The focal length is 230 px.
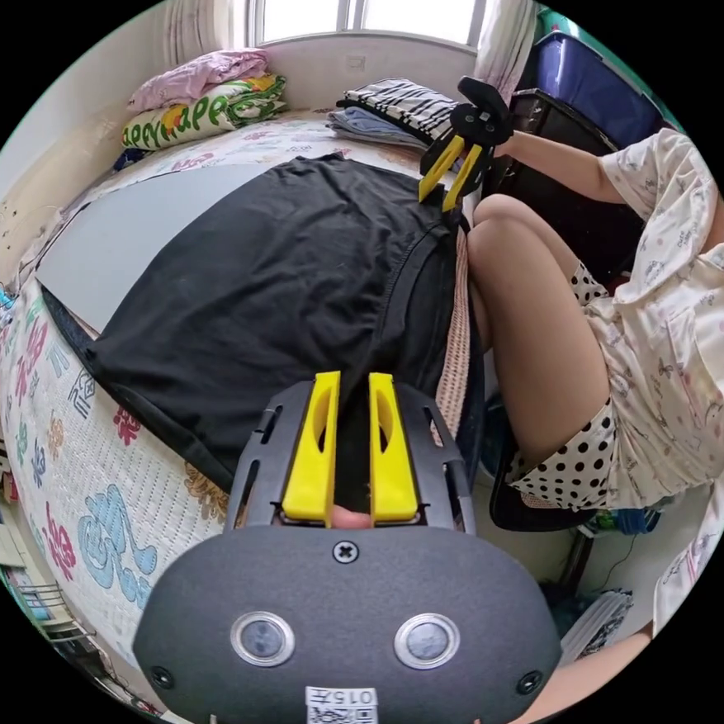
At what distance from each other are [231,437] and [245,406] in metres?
0.036

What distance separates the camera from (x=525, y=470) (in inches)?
16.98

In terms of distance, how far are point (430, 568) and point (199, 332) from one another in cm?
31.8

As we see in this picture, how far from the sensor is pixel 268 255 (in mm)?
311

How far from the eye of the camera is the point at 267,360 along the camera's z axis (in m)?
0.244

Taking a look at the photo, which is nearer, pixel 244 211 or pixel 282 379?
pixel 282 379

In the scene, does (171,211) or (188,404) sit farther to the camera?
(171,211)

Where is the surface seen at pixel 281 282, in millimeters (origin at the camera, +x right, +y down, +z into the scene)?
(-107, -107, 290)

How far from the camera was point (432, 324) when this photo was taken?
29.7 cm

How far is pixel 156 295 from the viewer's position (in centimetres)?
26.1

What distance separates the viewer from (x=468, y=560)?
41 millimetres

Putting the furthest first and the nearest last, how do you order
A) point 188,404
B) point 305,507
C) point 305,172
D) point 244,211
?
1. point 305,172
2. point 244,211
3. point 188,404
4. point 305,507

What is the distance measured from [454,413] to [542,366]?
23.6cm

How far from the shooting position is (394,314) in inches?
11.29

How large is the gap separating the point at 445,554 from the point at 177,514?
305 mm

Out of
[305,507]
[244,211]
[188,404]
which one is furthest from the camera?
[244,211]

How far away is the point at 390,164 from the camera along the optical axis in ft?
1.846

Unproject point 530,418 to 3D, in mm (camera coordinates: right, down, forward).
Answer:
(331, 106, 378)

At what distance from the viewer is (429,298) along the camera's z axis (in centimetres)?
30.8

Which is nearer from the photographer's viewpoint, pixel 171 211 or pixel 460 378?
pixel 460 378

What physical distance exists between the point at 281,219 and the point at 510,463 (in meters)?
0.753

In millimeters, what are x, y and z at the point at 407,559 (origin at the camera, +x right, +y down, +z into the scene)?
(11, 46, 42)

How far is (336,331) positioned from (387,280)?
0.108 metres
